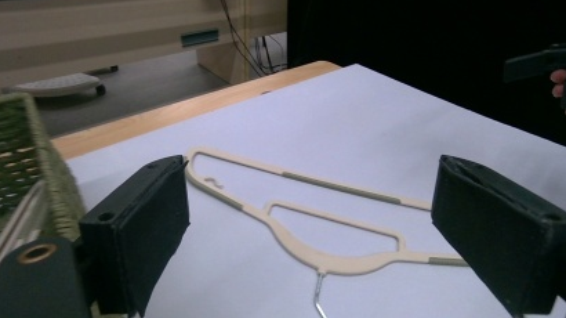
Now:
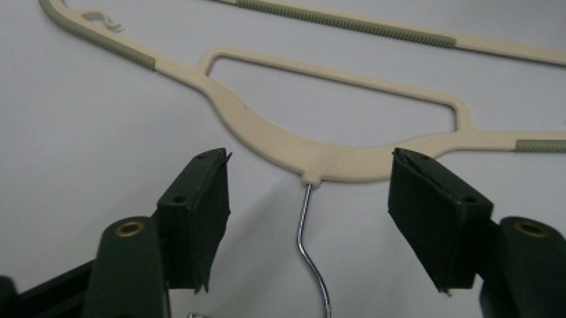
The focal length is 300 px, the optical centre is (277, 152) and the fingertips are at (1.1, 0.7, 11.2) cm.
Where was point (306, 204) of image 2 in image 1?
[319, 285]
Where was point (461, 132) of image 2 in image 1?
[400, 251]
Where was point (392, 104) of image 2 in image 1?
[365, 234]
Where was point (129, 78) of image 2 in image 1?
[229, 214]
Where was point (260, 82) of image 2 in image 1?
[295, 220]
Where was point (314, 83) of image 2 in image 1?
[323, 222]
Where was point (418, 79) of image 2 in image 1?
[379, 221]
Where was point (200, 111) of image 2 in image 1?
[266, 235]
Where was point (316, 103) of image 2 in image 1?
[325, 232]
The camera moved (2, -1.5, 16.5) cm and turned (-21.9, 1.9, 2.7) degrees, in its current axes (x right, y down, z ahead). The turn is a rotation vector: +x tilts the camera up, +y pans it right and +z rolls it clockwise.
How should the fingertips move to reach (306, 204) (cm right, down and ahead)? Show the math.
Match in image 1: (319, 285)
Lens distortion: small
Corrected for the turn = (319, 285) rotated by (21.9, -1.9, -2.7) degrees = (309, 161)
Parallax in y = 161 − 204 = -43 px
Pixels from centre = 161 − 152 = 9 px
Depth = (focal length × move down − pixels from centre × move ahead) / parallax = (300 × (-1.5) − 9 × 16.5) / (-43) = (-450 − 148.5) / (-43) = -598.5 / (-43) = 13.9 cm
Right of the camera = (x − centre x) × depth / focal length = (306 − 277) × 13.9 / 300 = 1.3 cm
Down from the camera = (y − centre y) × depth / focal length = (204 − 152) × 13.9 / 300 = 2.4 cm
From the fingertips = (right, down, depth) − fingertips = (1.3, 2.4, 13.9) − (1.1, 0.7, 11.2) = (0.2, 1.7, 2.7) cm
Between the fingers? no
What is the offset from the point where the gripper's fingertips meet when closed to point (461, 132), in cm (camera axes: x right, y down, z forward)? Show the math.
Match in image 1: (400, 251)
Lens distortion: small
Corrected for the turn = (400, 251) rotated by (21.9, -1.9, -2.7) degrees = (385, 127)
Parallax in x = 385 − 461 = -76 px
Pixels from centre = 385 − 277 = 108 px
Depth = (focal length × move right − pixels from centre × move ahead) / parallax = (300 × 2 − 108 × 16.5) / (-76) = (600 − 1782) / (-76) = -1182 / (-76) = 15.6 cm
Right of the camera = (x − centre x) × depth / focal length = (461 − 277) × 15.6 / 300 = 9.6 cm
Down from the camera = (y − centre y) × depth / focal length = (132 − 152) × 15.6 / 300 = -1.0 cm
From the fingertips = (right, down, depth) − fingertips = (9.6, -1.0, 15.6) − (1.1, 0.7, 11.2) = (8.5, -1.7, 4.4) cm
Between the fingers? no
